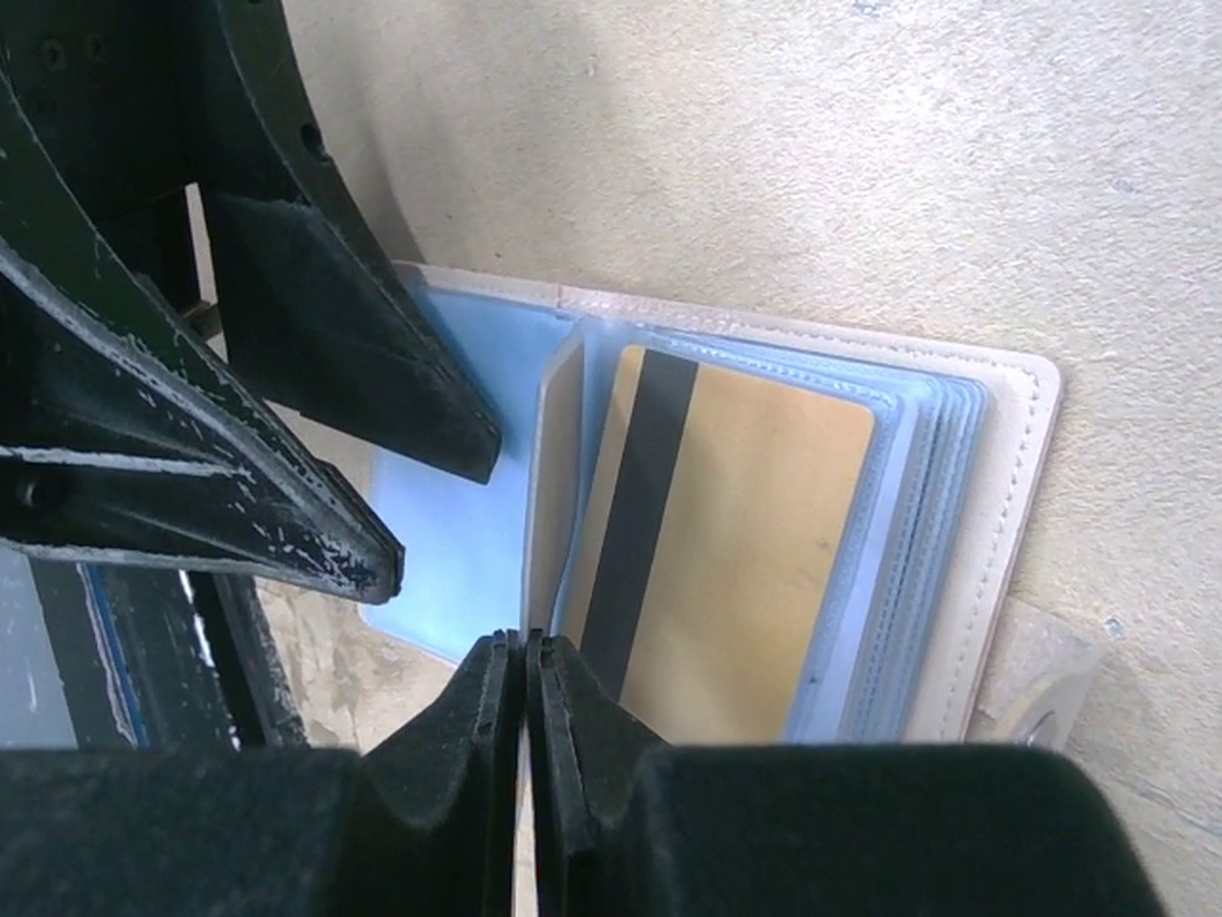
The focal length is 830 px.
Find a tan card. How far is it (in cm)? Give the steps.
Pixel: (732, 449)
Edge pixels: (586, 526), (824, 585)
Size in the image = sqrt((824 - 586)**2 + (585 - 526)**2) = 245 px
Physical size ~ 5.3 cm
Depth = focal length * physical size / size in the image = 830 * 5.3 / 245 = 18.0 cm
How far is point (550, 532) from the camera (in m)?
0.19
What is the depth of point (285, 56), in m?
0.18
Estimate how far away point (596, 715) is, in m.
0.10
